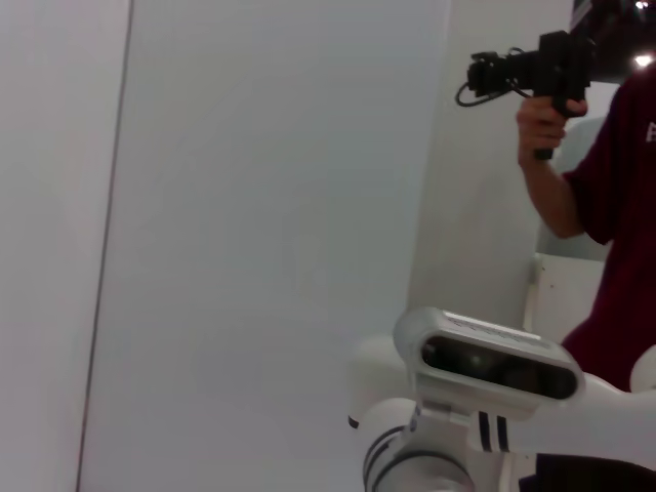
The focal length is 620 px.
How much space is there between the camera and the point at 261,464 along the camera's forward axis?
805 mm

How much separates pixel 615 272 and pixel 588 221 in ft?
0.35

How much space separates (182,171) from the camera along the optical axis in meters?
0.81

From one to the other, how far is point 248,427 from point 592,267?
1220 millimetres

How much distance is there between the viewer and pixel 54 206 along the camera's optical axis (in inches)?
27.86

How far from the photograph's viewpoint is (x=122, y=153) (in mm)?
819

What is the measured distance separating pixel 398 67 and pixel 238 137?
0.22 m

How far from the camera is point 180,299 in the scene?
815 mm

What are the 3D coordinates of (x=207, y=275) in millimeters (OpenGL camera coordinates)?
(-147, -34, -810)

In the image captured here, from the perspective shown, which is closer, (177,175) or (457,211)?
(177,175)

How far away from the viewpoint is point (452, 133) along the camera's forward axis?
1.78 m

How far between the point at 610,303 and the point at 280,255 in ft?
1.84

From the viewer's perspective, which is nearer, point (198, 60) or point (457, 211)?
point (198, 60)

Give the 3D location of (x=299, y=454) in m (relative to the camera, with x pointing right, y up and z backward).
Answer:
(-0.027, -0.263, -0.800)

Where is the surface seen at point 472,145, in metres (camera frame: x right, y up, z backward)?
(0.427, 0.294, -1.774)

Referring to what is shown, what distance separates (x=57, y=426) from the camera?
77.0cm

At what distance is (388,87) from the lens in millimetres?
781

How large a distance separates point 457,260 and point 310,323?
3.545 feet

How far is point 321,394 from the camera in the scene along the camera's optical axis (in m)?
0.80

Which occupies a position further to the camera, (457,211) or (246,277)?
(457,211)

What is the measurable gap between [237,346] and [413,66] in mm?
419
